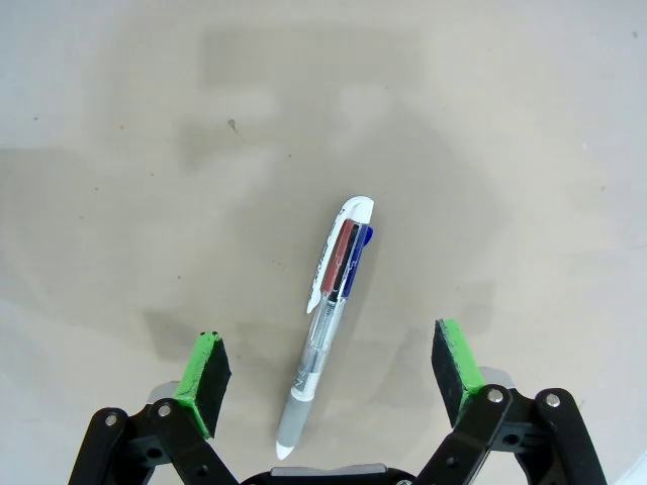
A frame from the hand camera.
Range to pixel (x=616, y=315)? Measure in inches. Around 6.4 inches.
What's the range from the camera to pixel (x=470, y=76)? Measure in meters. Close to 0.117 meters.
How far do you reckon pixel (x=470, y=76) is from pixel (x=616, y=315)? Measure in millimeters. approx 161 millimeters
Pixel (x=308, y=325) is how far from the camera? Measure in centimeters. About 15.0 centimeters from the camera.
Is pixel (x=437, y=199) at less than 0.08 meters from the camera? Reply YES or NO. NO.
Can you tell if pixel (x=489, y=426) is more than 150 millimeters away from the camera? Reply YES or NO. NO.
